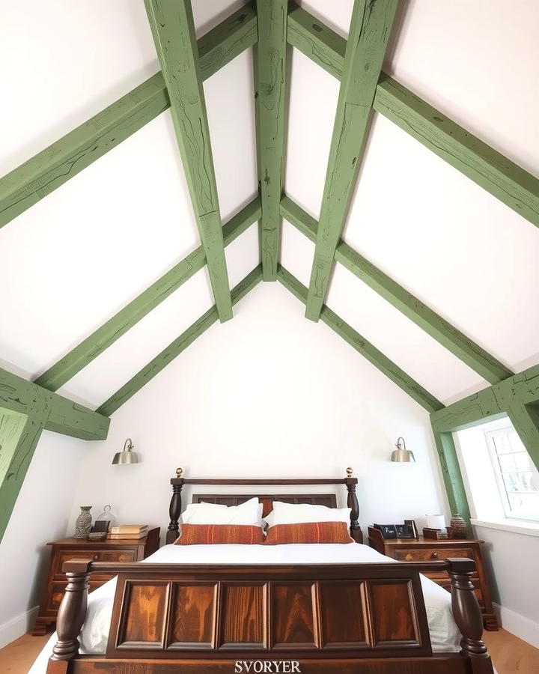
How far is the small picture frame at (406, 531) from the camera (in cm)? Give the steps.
Opposite edges: (396, 530), (416, 530)
Actual size: about 18.4 cm
Apparent size = 416 - 396 = 20 px
Focal length: about 360 px
Depth = focal length * actual size / apparent size = 360 * 18.4 / 20 = 331.2 cm
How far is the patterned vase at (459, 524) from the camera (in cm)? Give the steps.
Opposite edges: (458, 513), (458, 538)
Actual size: about 22.9 cm
Apparent size = 538 - 513 = 25 px
Depth = focal length * actual size / apparent size = 360 * 22.9 / 25 = 329.8 cm
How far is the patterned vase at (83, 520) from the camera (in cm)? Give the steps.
Opposite edges: (86, 505), (81, 539)
Actual size: about 30.6 cm
Apparent size = sqrt((86 - 81)^2 + (539 - 505)^2) = 34 px
Depth = focal length * actual size / apparent size = 360 * 30.6 / 34 = 324.0 cm
